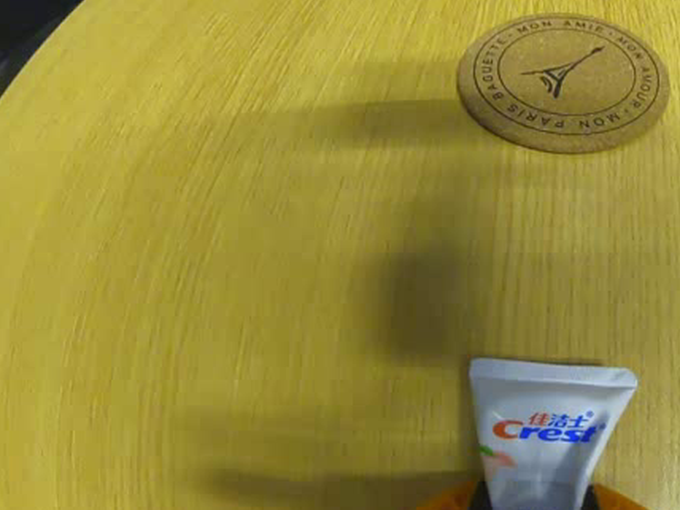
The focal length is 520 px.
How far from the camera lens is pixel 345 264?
17.8 cm

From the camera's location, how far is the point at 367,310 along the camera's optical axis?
0.168m

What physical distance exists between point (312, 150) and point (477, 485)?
0.499ft

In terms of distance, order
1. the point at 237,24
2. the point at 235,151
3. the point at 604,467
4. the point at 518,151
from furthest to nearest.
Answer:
the point at 237,24, the point at 235,151, the point at 518,151, the point at 604,467

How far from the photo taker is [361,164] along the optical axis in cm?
19.5

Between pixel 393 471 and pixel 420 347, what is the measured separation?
45mm

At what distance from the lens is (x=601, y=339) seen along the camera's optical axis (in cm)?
13.9

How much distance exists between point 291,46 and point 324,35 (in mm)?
18

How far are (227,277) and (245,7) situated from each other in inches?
7.72

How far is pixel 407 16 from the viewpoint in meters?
0.230

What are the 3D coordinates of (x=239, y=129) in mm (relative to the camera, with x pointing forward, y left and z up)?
(225, 49, 63)

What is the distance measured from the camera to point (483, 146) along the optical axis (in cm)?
18.2

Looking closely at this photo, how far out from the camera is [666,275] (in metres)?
0.139

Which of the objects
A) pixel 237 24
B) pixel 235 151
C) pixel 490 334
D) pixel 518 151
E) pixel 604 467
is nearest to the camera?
pixel 604 467

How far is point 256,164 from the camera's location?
0.693 ft

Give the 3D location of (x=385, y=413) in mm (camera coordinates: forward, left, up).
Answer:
(152, -12, -55)

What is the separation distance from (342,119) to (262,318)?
0.096 m

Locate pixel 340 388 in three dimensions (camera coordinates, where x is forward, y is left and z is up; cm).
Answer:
(16.0, 0.2, -4.8)

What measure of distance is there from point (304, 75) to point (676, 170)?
0.559 ft

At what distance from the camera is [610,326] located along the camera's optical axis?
13.9cm

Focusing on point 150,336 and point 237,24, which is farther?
point 237,24

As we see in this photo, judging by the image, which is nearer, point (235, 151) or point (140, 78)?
point (235, 151)
